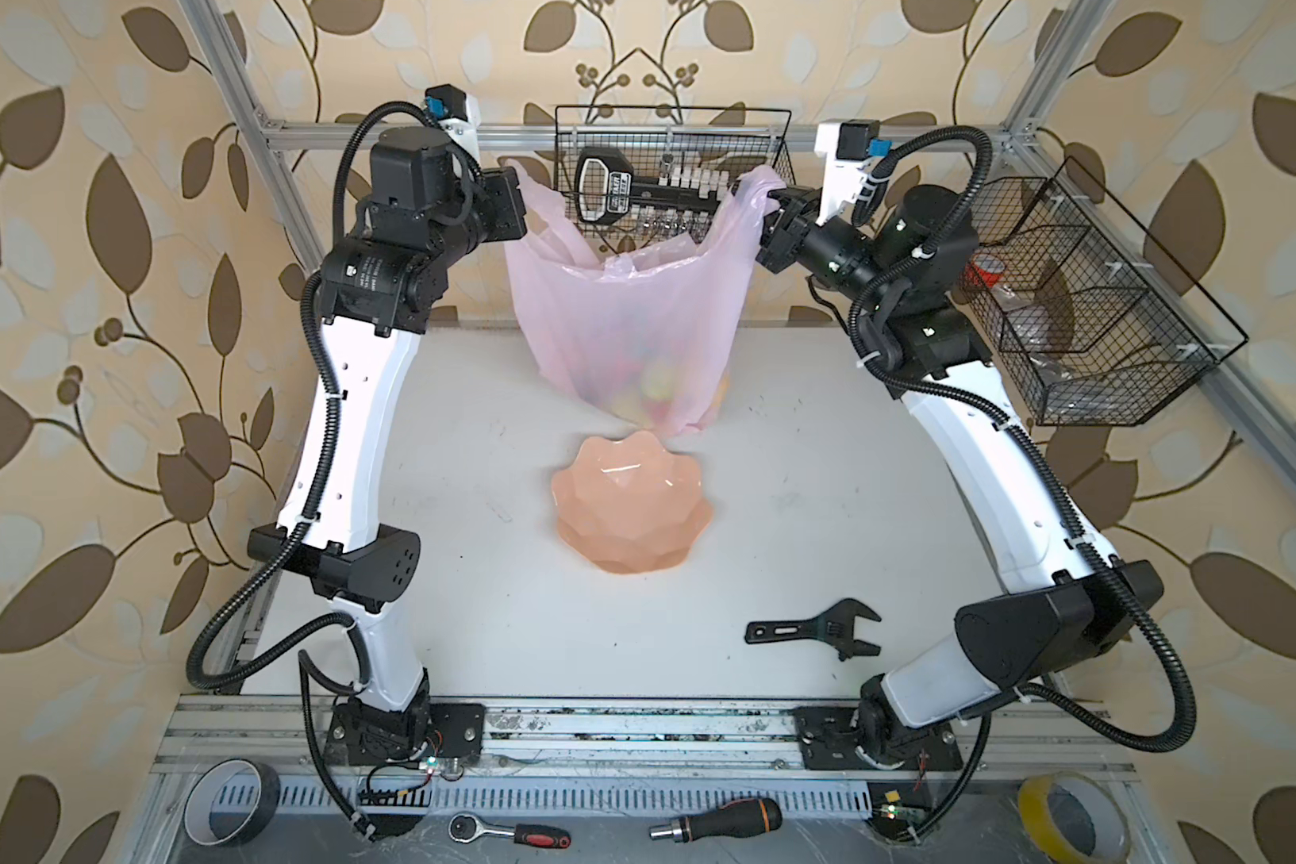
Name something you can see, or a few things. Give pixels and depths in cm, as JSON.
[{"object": "black orange screwdriver", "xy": [739, 816], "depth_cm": 69.0}, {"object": "black tape roll", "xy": [226, 802], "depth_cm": 71.5}, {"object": "black adjustable wrench", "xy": [836, 623], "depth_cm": 83.7}, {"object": "yellow tape roll", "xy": [1067, 816], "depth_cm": 70.4}]
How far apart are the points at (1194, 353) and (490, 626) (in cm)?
98.0
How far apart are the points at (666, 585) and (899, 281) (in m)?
0.55
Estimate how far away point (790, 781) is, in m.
0.73
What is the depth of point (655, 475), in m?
0.98
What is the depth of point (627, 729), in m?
0.76
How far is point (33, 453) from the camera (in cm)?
57.6
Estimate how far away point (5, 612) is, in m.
0.55
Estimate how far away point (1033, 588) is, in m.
0.43
